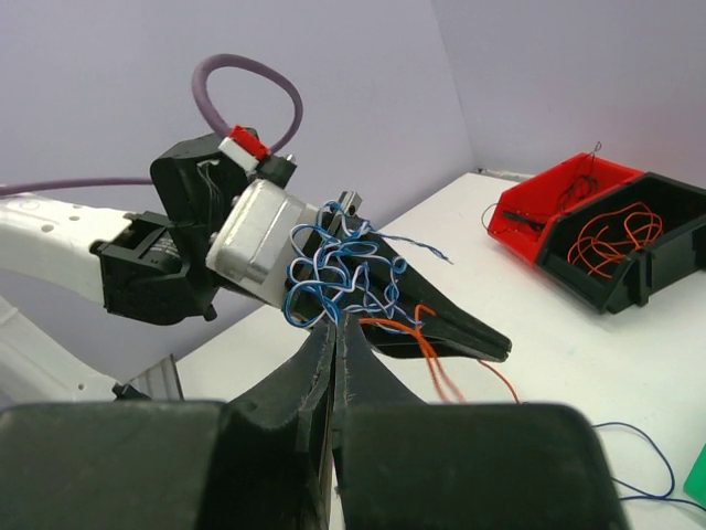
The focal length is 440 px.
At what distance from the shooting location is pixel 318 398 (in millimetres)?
79

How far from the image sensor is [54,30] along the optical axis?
567 millimetres

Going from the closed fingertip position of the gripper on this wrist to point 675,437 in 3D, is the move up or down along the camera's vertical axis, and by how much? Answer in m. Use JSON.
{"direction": "down", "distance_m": 0.125}

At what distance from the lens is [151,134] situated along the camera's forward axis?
65.9 cm

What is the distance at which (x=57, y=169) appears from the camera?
24.31 inches

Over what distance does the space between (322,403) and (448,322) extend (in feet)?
0.603

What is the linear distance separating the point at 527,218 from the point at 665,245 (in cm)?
20.8

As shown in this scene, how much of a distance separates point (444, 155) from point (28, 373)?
0.790 metres

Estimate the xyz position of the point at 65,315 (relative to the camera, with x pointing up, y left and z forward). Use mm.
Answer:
(-75, 459, 684)

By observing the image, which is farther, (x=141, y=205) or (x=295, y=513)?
(x=141, y=205)

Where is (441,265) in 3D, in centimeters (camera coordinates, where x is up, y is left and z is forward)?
(0.4, -13.8, 69.7)

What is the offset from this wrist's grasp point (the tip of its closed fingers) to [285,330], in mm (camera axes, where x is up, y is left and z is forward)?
(-83, 110, 568)

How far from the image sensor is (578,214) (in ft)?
1.768

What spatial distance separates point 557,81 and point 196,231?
0.639 metres

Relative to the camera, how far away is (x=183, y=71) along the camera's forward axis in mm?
653

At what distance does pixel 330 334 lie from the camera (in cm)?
12.2

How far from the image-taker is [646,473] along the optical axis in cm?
35.2

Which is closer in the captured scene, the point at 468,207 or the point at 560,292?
the point at 560,292

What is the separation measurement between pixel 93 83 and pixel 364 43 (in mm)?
440

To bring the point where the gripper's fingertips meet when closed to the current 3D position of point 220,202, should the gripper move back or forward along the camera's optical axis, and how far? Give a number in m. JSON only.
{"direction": "forward", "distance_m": 0.124}

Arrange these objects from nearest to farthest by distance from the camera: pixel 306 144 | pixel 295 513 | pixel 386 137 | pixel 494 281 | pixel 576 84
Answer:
pixel 295 513 < pixel 494 281 < pixel 576 84 < pixel 306 144 < pixel 386 137

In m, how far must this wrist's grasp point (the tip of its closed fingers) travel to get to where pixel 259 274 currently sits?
0.065

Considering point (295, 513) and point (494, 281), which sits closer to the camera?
point (295, 513)

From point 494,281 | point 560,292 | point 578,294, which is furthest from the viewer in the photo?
point 494,281

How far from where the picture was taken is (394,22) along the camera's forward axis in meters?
0.781

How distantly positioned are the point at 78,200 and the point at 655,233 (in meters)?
0.788

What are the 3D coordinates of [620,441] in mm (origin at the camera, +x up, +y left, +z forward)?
(-152, -234, 380)
